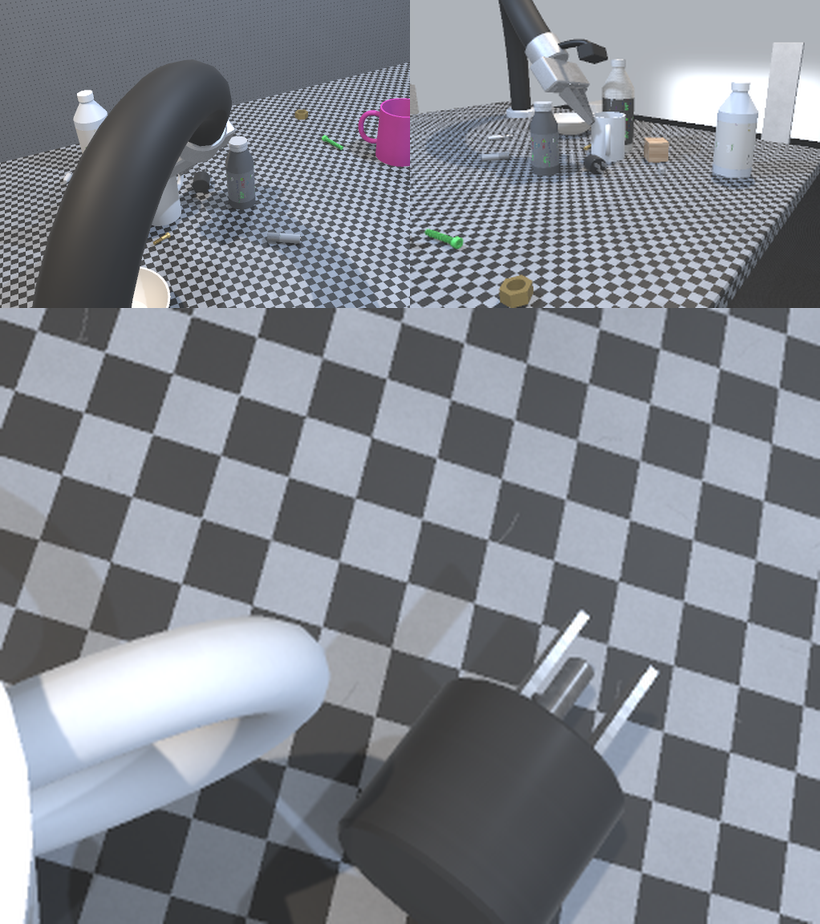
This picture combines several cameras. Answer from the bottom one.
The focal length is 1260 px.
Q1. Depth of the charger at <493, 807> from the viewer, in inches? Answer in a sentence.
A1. The depth of the charger at <493, 807> is 6.6 inches.

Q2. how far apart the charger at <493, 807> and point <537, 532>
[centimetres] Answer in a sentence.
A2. The segment joining the charger at <493, 807> and point <537, 532> has a length of 6.3 centimetres.

